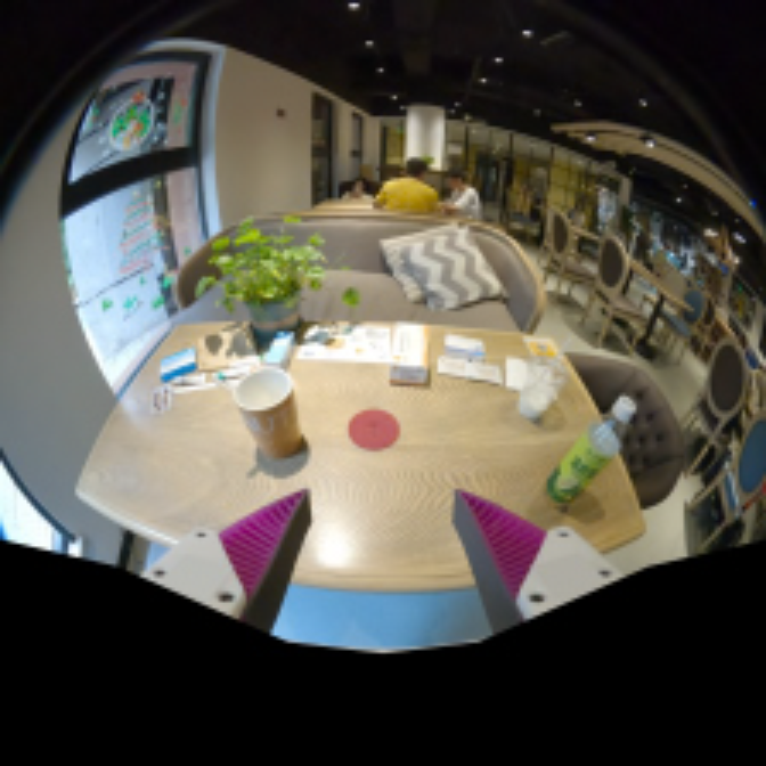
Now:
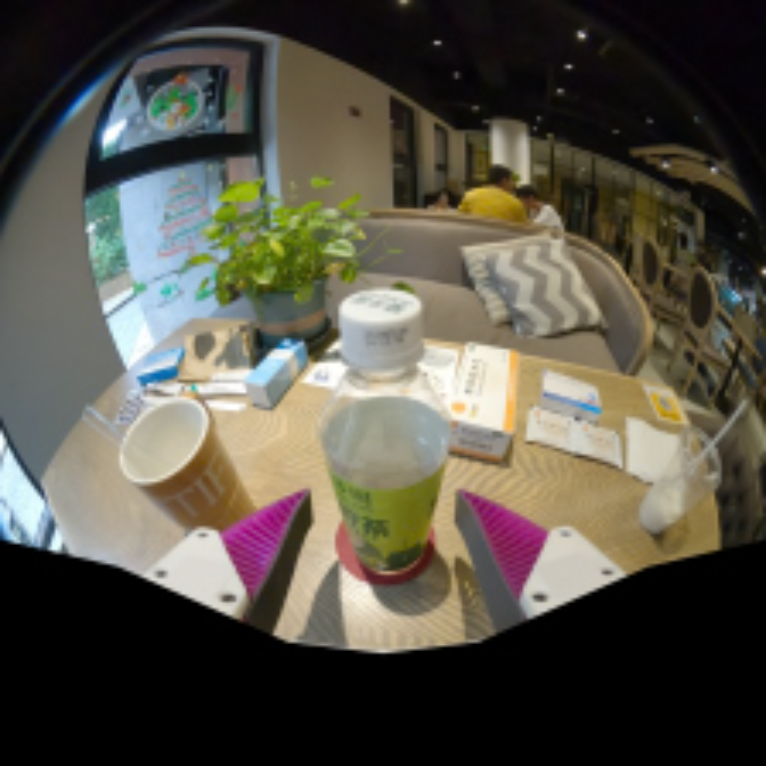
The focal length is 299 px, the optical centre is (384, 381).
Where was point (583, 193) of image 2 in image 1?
[498, 165]
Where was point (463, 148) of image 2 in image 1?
[378, 133]
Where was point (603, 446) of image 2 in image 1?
[488, 373]
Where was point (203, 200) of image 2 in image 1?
[152, 215]
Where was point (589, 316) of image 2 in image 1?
[491, 289]
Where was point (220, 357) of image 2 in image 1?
[230, 350]
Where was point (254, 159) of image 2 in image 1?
[193, 170]
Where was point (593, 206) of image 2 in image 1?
[508, 178]
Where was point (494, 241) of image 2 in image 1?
[408, 233]
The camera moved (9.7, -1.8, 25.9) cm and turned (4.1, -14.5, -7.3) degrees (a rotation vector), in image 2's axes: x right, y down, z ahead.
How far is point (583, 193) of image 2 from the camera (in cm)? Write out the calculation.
In image 1: (498, 165)
Lens distortion: too large to triangulate
Depth ≈ 386.2 cm
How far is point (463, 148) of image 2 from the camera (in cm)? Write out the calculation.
In image 1: (378, 133)
Lens distortion: too large to triangulate
Depth ≈ 445.9 cm
